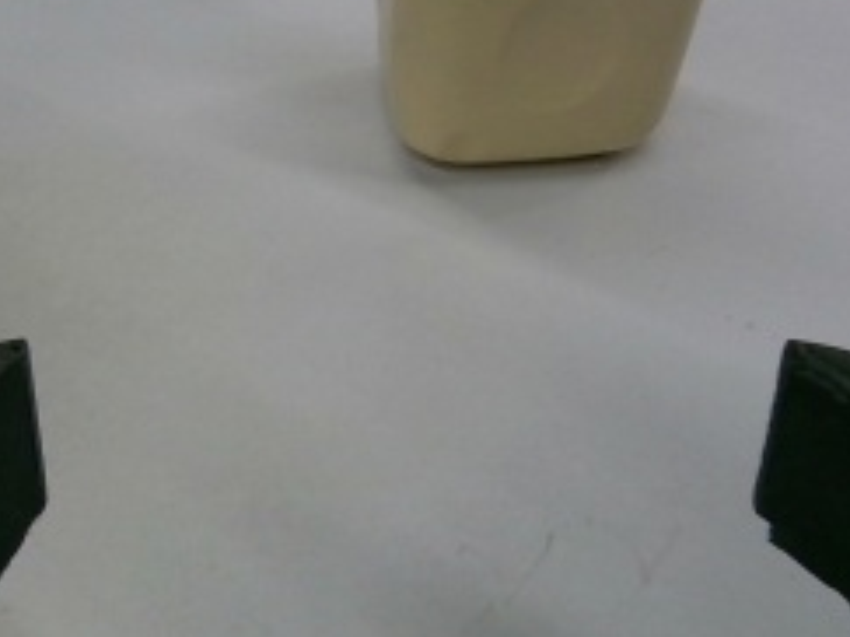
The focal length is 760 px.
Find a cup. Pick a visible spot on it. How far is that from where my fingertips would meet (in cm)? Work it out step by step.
Where the fingertips would meet: at (387, 358), depth ~ 11.2 cm
Cup: at (540, 29), depth ~ 19.6 cm
Forward = object depth - fingertip depth = 19.6 - 11.2 = 8.4 cm
Right of the fingertips ~ 4.6 cm
Down from the fingertips ~ -8.0 cm
Distance = sqrt(forward**2 + right**2 + down**2) = sqrt(8.4**2 + 4.6**2 + (-8.0)**2) = 12.5 cm
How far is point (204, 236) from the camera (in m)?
0.219
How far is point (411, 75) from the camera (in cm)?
21.3
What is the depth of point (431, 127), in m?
0.220
